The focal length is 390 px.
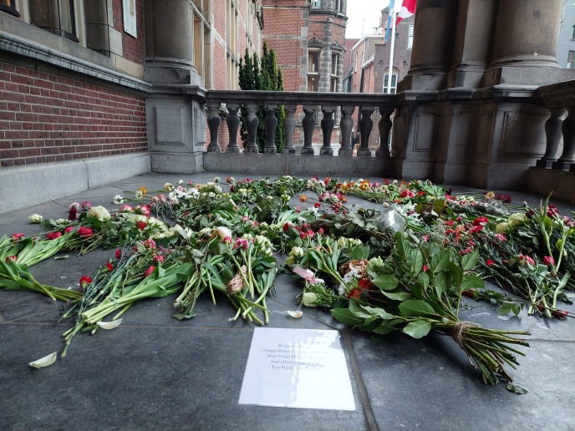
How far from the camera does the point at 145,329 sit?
1.46 meters

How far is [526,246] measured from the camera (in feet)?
7.63

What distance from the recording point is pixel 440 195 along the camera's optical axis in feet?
13.5

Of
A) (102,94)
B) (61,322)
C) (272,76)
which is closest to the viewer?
(61,322)

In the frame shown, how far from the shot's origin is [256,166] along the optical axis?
679 centimetres

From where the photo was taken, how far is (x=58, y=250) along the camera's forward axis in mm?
2248

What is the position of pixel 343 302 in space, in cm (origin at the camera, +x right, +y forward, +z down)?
(24, 161, 36)

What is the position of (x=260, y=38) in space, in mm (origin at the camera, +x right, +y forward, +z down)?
(-1682, 23953, -10946)

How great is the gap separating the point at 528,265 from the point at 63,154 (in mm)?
4249

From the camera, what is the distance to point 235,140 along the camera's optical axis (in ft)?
22.5

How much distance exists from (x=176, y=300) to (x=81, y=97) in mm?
3714

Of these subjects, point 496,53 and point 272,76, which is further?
point 272,76

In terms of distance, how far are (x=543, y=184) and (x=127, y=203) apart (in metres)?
4.94

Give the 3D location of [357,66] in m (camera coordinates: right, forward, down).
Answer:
(9.87, 54.72, -21.10)

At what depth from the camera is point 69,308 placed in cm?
159

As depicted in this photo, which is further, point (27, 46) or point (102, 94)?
point (102, 94)

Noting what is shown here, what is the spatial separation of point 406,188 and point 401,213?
185cm

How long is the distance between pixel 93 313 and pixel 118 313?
0.10 metres

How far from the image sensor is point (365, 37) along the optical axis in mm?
48906

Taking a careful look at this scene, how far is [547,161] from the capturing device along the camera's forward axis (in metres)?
4.98

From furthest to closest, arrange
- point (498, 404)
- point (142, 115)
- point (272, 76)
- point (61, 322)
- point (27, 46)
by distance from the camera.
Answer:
1. point (272, 76)
2. point (142, 115)
3. point (27, 46)
4. point (61, 322)
5. point (498, 404)

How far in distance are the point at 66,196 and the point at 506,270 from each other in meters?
3.98

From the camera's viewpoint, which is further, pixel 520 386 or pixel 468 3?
pixel 468 3
